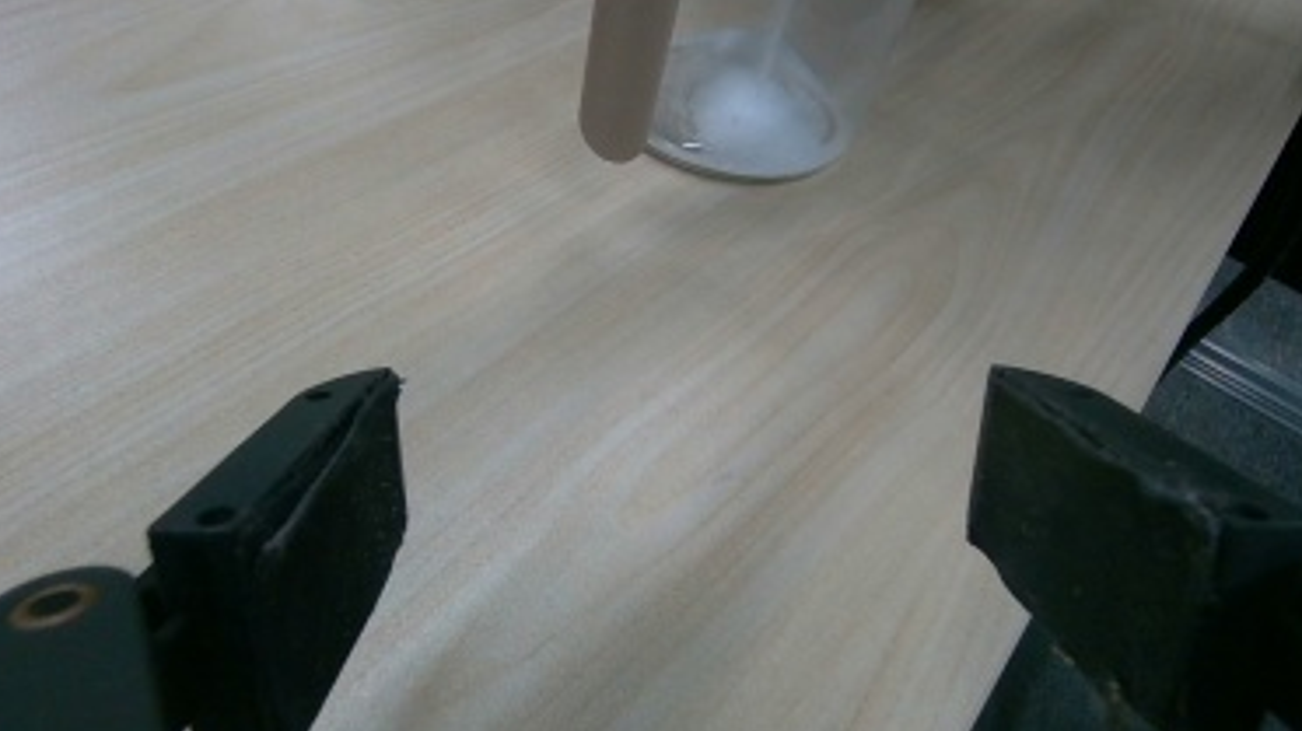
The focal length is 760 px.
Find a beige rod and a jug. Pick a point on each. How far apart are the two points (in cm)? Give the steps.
Beige rod: at (628, 61), depth ~ 15.5 cm
Jug: at (736, 64), depth ~ 18.5 cm
Gap across the image ~ 2.8 cm
Depth gap = 18.5 - 15.5 = 3.0 cm
Total distance = sqrt(gap across the image**2 + depth gap**2) = sqrt(2.8**2 + 3.0**2) = 4.1 cm
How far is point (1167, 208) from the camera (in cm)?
23.3
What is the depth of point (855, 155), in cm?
22.8
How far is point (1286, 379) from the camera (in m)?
1.140
